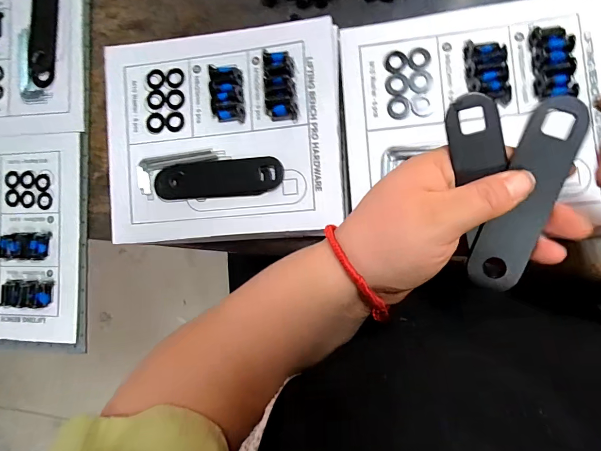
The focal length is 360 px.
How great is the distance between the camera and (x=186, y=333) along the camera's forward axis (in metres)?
0.266

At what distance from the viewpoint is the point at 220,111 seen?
1.083 ft

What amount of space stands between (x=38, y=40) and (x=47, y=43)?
1.2 centimetres

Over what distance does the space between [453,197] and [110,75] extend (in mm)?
348

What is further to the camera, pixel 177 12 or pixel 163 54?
pixel 177 12

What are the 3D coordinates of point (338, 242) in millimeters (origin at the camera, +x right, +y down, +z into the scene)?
(22, 9, 205)

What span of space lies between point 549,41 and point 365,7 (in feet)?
0.552

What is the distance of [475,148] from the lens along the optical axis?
0.196m

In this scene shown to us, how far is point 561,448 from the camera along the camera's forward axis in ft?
0.705

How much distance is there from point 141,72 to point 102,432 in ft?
0.992

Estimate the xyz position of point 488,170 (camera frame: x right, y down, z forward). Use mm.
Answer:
(108, -32, 198)

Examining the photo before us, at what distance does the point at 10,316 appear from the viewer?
1.369 feet

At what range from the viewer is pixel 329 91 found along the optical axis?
31.5cm

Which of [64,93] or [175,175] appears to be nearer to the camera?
[175,175]

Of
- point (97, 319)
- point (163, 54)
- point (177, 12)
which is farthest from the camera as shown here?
point (97, 319)

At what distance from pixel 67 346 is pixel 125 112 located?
26.1cm

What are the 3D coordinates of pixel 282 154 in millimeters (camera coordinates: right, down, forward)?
(-15, -64, 321)

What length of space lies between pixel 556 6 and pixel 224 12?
0.312 metres

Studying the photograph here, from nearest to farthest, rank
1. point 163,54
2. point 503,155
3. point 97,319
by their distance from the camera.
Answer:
point 503,155 < point 163,54 < point 97,319

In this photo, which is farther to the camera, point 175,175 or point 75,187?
point 75,187

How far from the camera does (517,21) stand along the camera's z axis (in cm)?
28.5

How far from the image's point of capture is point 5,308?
41.6 cm

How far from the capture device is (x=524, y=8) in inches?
11.30
